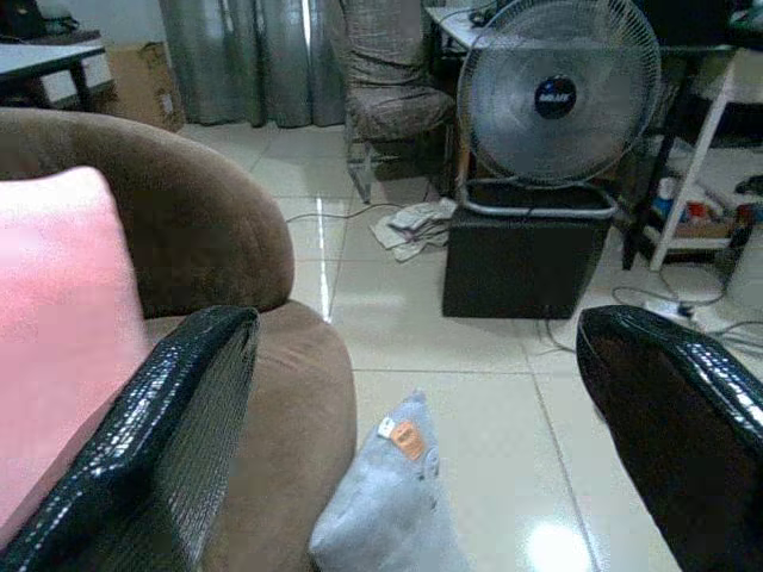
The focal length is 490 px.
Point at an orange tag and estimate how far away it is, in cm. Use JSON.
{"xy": [407, 435], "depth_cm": 64.8}
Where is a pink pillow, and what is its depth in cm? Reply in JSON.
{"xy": [73, 339], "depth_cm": 29.7}
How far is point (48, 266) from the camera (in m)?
0.31
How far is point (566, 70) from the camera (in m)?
1.11
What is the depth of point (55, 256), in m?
0.33
